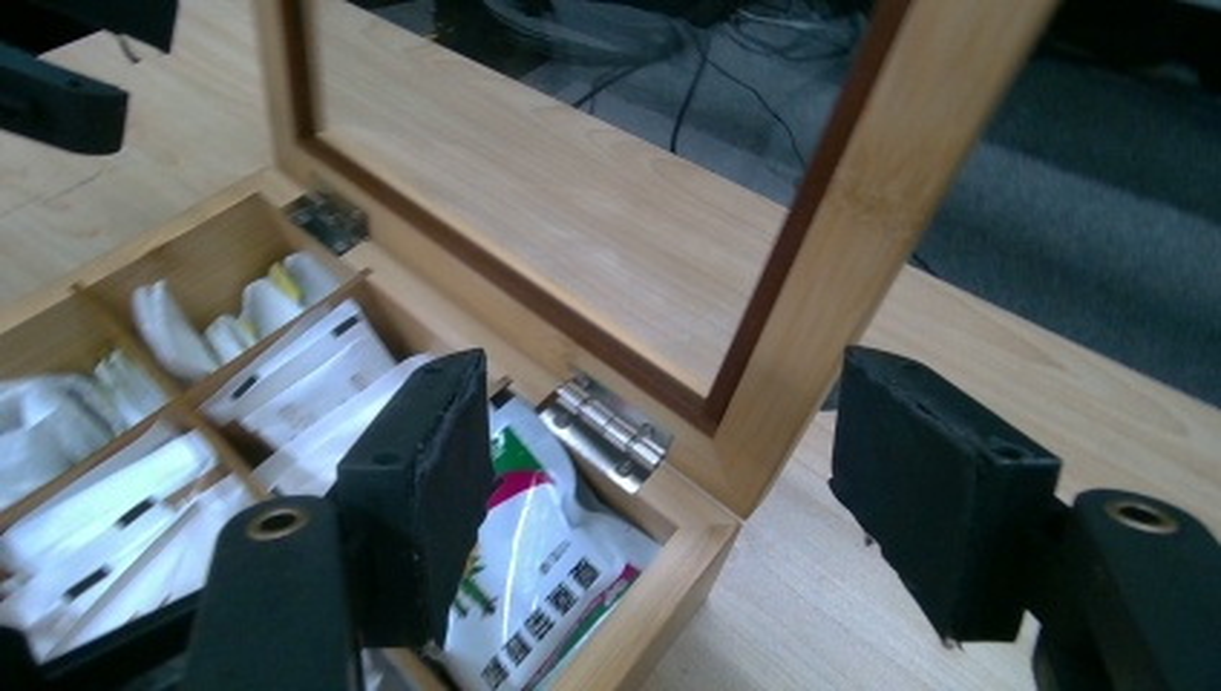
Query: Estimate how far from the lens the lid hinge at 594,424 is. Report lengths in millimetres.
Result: 182 millimetres
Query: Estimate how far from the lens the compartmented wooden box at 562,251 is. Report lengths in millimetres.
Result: 324 millimetres
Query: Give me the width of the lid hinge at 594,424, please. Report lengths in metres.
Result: 0.019 metres
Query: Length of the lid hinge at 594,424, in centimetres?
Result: 3.6 centimetres
